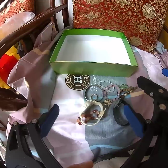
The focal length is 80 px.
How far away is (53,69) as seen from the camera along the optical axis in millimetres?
252

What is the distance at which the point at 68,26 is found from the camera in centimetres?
37.1

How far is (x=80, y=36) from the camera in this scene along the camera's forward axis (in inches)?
12.91

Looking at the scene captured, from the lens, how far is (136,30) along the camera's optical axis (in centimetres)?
22.5

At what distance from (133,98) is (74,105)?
19.3 cm

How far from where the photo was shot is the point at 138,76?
25.4cm

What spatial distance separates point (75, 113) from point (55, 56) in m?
0.20

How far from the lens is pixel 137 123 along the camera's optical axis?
6.7cm

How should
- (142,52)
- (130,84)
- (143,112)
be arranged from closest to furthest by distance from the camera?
(143,112) < (130,84) < (142,52)

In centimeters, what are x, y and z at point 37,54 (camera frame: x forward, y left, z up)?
(20.7, 14.9, 9.1)

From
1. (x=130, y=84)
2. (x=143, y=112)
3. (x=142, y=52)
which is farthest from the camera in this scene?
(x=142, y=52)

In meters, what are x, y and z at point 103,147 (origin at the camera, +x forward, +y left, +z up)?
(0.205, -0.060, -0.223)

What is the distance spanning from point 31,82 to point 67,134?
0.597 feet

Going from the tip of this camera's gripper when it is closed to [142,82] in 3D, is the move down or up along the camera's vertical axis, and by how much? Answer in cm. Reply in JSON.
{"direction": "up", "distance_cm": 3.3}

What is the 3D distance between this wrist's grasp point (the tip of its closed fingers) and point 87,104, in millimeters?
64

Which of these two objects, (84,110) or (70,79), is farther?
(70,79)

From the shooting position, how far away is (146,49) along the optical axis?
297mm

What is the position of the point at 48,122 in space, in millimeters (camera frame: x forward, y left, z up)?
(81, 44, -47)

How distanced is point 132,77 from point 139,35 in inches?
8.14

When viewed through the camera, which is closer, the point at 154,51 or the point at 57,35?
the point at 57,35

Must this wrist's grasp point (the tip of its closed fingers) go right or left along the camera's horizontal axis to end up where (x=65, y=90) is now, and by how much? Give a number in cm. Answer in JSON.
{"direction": "left", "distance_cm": 7.0}

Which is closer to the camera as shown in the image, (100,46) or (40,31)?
(40,31)

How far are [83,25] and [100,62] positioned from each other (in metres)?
0.23

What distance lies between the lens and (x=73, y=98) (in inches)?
9.24

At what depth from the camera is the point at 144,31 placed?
0.687 feet

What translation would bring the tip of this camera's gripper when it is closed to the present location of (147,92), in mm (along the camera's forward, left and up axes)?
(-53, -70, 20)

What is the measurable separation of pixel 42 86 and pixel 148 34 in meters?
0.48
